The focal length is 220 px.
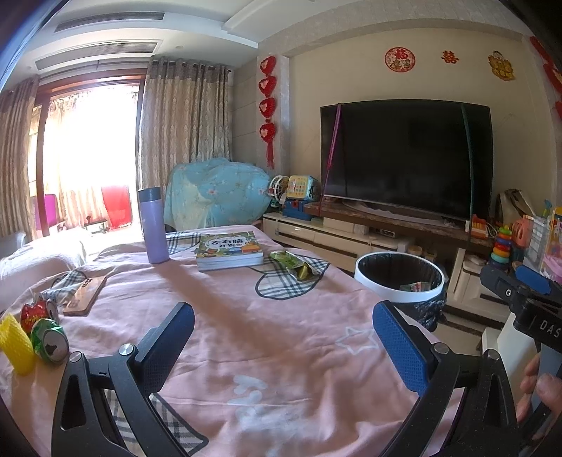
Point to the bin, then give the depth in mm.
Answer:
(398, 269), 511 mm

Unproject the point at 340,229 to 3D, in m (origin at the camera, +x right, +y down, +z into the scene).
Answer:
(0.360, -0.048, 1.345)

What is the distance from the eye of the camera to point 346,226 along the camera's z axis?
131.2 centimetres

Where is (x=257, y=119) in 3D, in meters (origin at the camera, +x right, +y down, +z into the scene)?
(-0.235, -1.078, 1.794)

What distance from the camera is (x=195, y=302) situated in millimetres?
369

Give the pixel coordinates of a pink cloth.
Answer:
(281,333)

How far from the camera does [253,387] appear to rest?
8.35 inches

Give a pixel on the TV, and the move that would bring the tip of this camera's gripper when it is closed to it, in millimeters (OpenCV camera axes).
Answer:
(407, 158), offset (695, -478, 900)

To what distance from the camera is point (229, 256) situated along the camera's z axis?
50.2cm

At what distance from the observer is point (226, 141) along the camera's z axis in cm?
221.5

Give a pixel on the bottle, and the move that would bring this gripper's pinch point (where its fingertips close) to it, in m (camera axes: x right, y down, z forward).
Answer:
(152, 225), offset (-0.337, -0.065, 0.360)

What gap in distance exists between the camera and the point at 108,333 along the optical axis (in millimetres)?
257

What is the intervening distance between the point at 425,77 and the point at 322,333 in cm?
142.4

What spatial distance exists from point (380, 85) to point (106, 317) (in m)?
1.628

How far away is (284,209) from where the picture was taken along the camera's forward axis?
1.711m

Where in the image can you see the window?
(87,147)

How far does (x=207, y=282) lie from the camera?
0.438 metres

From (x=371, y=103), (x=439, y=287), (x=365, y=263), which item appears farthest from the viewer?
(x=371, y=103)

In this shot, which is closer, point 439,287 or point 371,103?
point 439,287

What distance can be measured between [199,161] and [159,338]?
2.347 meters

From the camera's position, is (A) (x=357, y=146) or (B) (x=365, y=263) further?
(A) (x=357, y=146)

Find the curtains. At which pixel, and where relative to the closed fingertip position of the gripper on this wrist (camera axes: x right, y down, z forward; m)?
(182,141), offset (-1.024, -1.008, 1.762)

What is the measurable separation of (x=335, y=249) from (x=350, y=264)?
0.168 m
